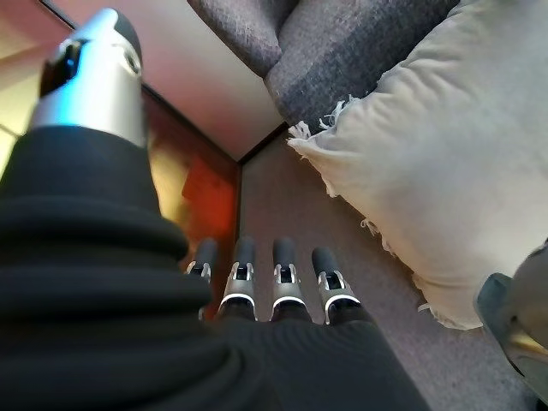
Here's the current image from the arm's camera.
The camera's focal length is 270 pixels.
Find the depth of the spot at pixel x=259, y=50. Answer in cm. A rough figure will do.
57 centimetres

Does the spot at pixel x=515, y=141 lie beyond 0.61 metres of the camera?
No

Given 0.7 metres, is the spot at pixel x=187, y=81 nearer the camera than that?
No

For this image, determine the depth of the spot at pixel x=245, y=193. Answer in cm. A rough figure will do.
115 centimetres

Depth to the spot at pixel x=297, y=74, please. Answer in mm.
460 millimetres

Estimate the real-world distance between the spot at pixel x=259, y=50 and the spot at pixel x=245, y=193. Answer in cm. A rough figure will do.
66 centimetres

